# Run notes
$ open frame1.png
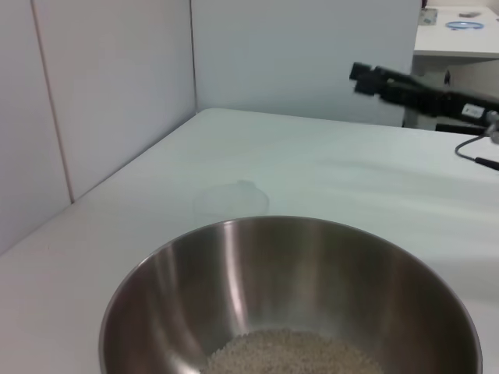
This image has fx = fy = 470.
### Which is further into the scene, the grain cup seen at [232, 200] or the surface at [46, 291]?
the grain cup seen at [232, 200]

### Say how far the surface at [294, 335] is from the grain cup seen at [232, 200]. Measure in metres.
0.242m

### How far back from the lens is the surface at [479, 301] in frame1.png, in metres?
0.427m

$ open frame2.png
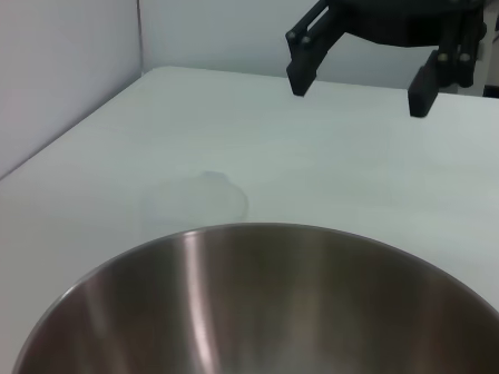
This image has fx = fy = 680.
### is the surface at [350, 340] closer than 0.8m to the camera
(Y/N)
Y

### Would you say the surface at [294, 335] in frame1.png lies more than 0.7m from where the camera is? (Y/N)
N

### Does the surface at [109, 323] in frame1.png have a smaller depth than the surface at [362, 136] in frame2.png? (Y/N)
Y

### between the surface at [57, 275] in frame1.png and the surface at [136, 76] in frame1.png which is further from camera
the surface at [136, 76] in frame1.png

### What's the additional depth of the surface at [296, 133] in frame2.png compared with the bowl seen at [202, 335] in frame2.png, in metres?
0.330m

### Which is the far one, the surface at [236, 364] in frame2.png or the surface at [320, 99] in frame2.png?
the surface at [320, 99] in frame2.png

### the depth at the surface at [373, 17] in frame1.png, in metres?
0.800m

